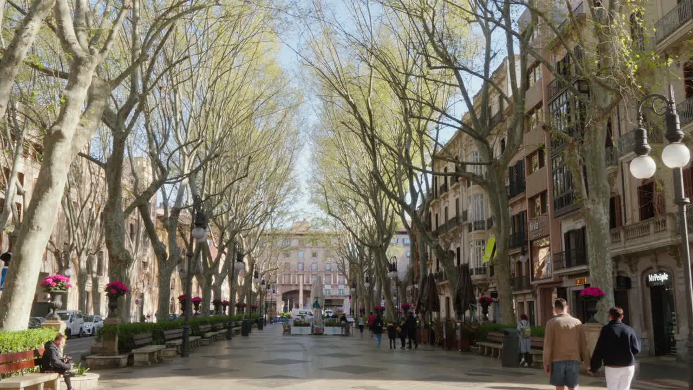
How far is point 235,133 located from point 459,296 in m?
12.3

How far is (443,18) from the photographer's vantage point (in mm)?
17781

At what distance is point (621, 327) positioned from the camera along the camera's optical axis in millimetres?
8289

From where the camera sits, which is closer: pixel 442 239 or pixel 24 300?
pixel 24 300

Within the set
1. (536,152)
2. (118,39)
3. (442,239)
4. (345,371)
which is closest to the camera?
(345,371)

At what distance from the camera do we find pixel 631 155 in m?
25.4

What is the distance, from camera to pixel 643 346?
24.5 m

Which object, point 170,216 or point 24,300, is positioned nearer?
point 24,300

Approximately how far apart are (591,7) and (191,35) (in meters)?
11.7

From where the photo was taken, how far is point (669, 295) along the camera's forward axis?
79.7ft

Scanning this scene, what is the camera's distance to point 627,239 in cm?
2544

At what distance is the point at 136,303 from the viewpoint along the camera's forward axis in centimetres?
6338

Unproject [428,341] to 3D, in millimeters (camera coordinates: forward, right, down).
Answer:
(28547, 3461, 6179)

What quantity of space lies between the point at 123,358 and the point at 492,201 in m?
10.6

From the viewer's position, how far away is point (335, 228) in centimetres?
5319

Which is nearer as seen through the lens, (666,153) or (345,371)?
(666,153)

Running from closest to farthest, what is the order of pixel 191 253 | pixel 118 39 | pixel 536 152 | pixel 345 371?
pixel 345 371
pixel 118 39
pixel 191 253
pixel 536 152

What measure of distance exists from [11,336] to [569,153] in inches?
472

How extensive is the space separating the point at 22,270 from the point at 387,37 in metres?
17.2

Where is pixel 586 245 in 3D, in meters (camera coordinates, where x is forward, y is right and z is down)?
(30.16, 10.68, 2.26)

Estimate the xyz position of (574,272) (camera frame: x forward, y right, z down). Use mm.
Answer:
(31156, 10483, 3578)

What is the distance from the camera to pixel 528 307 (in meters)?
39.7

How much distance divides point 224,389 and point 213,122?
13852mm
